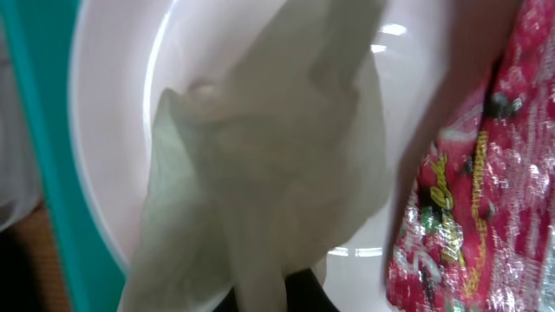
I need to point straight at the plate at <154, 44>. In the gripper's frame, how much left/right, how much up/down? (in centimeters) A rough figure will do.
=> Move the gripper 4 cm left and 6 cm up.
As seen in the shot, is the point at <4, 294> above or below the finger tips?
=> The point at <4, 294> appears below the finger tips in the shot.
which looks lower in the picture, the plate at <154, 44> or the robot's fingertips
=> The robot's fingertips are lower in the picture.
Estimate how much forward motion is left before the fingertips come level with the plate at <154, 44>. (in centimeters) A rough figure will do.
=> 3 cm or so.
